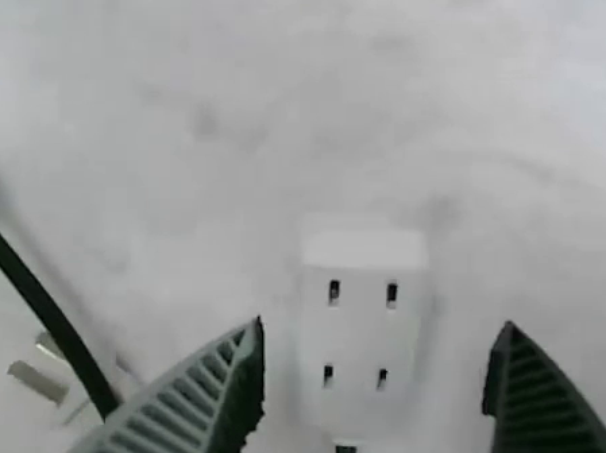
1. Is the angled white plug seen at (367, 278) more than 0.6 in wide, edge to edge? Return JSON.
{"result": true}
